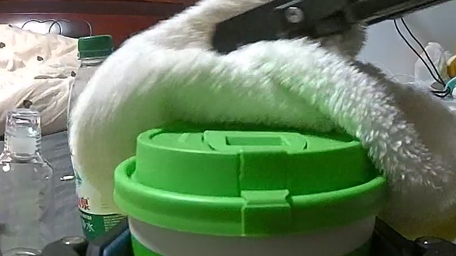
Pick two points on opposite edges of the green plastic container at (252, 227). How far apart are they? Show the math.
Actual size ≈ 6.3 cm
Opposite edges: (131, 233), (371, 233)
Size in the image = 371 - 131 = 240 px
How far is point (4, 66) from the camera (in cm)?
109.6
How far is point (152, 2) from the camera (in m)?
1.964
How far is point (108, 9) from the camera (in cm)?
190.1
